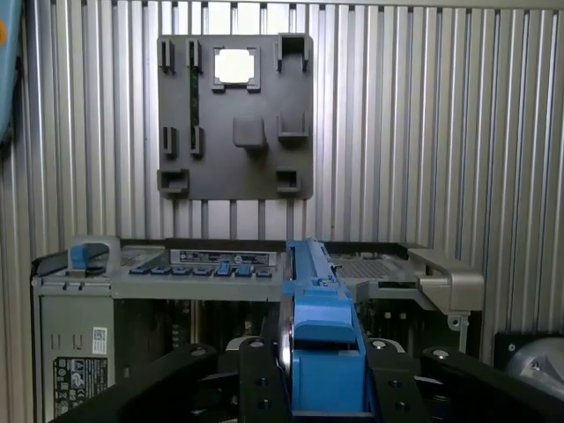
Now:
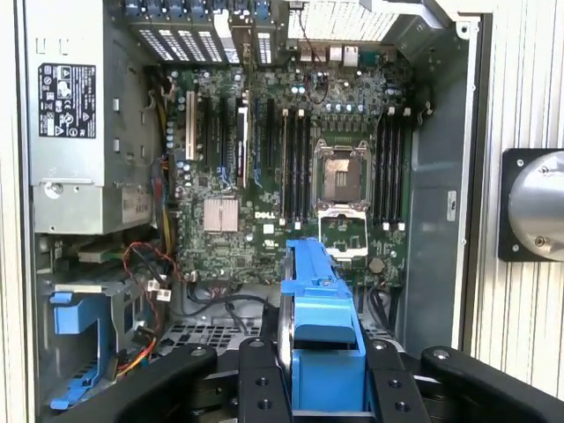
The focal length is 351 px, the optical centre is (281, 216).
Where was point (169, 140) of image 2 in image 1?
[174, 339]
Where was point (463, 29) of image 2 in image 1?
[455, 320]
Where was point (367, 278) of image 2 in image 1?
out of view
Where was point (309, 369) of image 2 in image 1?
moved
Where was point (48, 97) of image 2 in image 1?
[62, 384]
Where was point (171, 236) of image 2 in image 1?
out of view
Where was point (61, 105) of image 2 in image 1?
[74, 391]
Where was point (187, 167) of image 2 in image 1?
hidden
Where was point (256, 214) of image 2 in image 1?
hidden
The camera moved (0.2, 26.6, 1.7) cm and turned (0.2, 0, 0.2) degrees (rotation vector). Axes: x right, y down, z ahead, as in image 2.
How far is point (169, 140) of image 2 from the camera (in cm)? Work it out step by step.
In image 1: (174, 339)
Lens distortion: small
Corrected for the turn = (174, 339) rotated by (-0.2, 0, -0.2) degrees = (174, 341)
Disparity in y = 341 − 140 = 201 px
Pixels from centre = 341 − 216 = 125 px
Depth = (focal length × move down − pixels from centre × move ahead) / disparity = (351 × 26.6 − 125 × 1.7) / 201 = (9336.6 − 212.5) / 201 = 9124.1 / 201 = 45.4 cm
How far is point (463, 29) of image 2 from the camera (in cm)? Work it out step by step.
In image 1: (455, 320)
Lens distortion: small
Corrected for the turn = (455, 320) rotated by (-0.2, 0, -0.2) degrees = (456, 321)
Disparity in y = 321 − 29 = 292 px
Pixels from centre = 321 − 216 = 105 px
Depth = (focal length × move down − pixels from centre × move ahead) / disparity = (351 × 26.6 − 105 × 1.7) / 292 = (9336.6 − 178.5) / 292 = 9158.1 / 292 = 31.4 cm
